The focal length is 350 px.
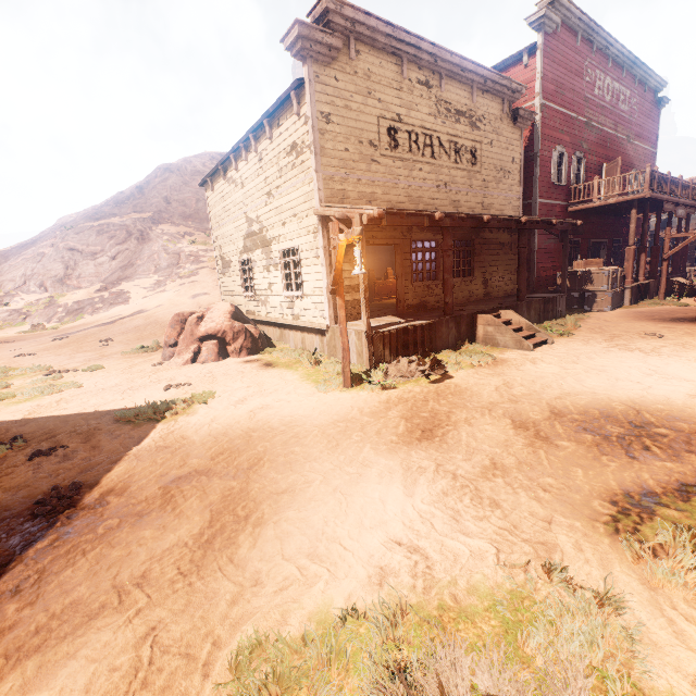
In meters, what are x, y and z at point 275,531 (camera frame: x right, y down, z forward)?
(-0.69, 1.76, 3.34)

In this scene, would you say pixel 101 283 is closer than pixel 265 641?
No

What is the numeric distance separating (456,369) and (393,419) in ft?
9.41

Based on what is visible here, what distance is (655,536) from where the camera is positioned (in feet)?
9.56

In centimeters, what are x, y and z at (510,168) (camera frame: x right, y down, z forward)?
(653, -723, 1398)

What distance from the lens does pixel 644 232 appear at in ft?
54.2

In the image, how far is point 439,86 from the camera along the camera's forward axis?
440 inches

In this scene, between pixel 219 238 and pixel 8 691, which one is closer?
pixel 8 691

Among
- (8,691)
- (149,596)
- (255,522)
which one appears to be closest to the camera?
(8,691)

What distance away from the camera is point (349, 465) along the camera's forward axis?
4.41 m

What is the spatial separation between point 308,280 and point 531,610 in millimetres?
9145

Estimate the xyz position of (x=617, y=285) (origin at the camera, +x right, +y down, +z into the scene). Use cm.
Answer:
(1199, -279, 1550)

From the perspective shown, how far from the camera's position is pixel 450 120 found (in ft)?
38.2

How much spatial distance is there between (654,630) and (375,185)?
34.0 ft

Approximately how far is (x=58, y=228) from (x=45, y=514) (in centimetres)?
6209

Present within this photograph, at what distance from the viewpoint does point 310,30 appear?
8.16m

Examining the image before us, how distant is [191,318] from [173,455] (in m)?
7.60

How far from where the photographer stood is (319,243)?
9461 millimetres

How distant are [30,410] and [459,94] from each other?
15191 mm

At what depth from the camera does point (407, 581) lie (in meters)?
2.68

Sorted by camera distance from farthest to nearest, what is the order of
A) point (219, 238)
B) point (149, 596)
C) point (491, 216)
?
point (219, 238), point (491, 216), point (149, 596)

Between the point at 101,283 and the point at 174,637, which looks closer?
the point at 174,637

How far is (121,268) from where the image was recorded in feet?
115
